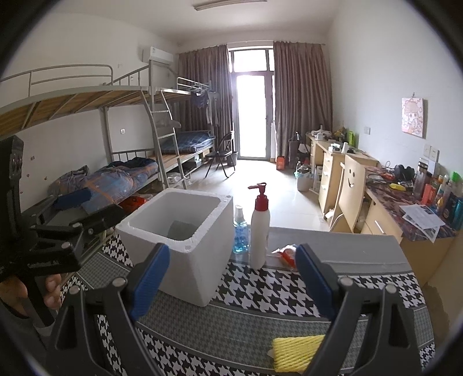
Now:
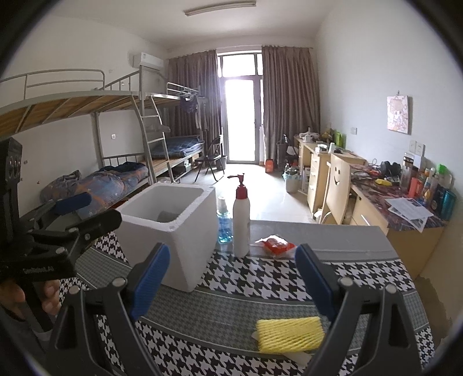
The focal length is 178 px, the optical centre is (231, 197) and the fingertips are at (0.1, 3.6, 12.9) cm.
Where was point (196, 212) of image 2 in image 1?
[213, 227]
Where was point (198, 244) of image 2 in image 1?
[213, 257]
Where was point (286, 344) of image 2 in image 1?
[301, 362]
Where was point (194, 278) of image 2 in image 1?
[208, 292]
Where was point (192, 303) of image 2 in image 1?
[207, 319]
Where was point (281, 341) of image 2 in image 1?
[297, 360]
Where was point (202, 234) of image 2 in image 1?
[219, 248]
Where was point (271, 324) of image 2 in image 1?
[288, 343]
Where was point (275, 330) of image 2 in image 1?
[292, 348]
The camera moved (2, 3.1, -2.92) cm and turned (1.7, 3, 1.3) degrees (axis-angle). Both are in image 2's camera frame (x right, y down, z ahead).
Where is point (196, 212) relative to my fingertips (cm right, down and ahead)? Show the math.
In image 1: (213, 227)
Lens distortion: small
With the camera's turn undone = (213, 227) rotated by (-1.7, -3, -1.3) degrees = (204, 233)
Disparity in y = 233 - 212 = 21 px
Pixels from centre = 233 - 197 = 36 px
Depth = (focal length * move down - pixels from centre * move ahead) / disparity = (178 * 3.1 - 36 * (-2.92)) / 21 = (551.8 - (-105.12)) / 21 = 656.92 / 21 = 31.3 cm
Right of the camera ~ -6.3 cm
Down from the camera ~ 2.8 cm
From the fingertips = (right, down, depth) - fingertips = (-6.3, 2.8, 31.3) - (0.1, 3.6, 12.9) = (-6.4, -0.8, 18.4) cm
Would closing now pinch that exact spot? no
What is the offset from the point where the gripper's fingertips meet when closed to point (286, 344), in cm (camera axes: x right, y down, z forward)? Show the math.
In image 1: (301, 362)
Lens distortion: too large to triangulate
Estimated depth ~ 18.6 cm
Right of the camera ~ 8.1 cm
Down from the camera ~ 21.8 cm
From the fingertips = (right, down, depth) - fingertips = (8.1, 21.8, 18.6) - (0.1, 3.6, 12.9) = (8.0, 18.2, 5.7) cm
Would closing now pinch that exact spot? no
